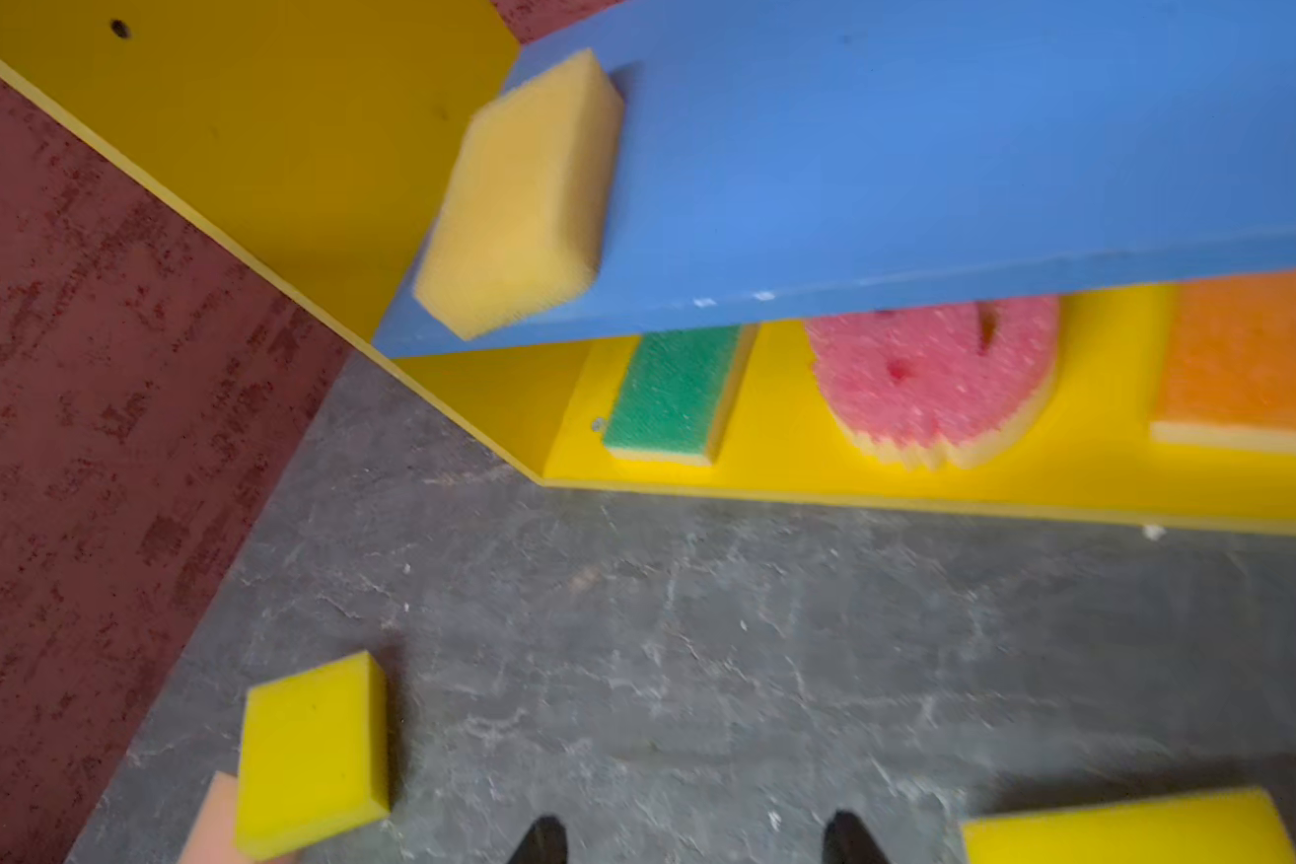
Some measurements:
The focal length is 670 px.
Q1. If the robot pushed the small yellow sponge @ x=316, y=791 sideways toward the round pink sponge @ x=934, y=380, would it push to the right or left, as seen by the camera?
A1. right

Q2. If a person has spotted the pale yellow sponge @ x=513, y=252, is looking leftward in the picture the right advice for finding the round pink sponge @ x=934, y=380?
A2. no

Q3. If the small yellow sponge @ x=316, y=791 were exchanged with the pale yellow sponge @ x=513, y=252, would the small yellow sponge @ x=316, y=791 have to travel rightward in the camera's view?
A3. yes

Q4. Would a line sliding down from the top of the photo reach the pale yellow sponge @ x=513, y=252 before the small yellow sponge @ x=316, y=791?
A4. yes

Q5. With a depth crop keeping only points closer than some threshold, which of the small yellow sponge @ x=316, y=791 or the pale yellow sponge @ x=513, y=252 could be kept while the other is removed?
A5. the pale yellow sponge

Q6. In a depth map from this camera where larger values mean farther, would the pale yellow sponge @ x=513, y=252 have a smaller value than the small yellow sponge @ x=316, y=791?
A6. yes

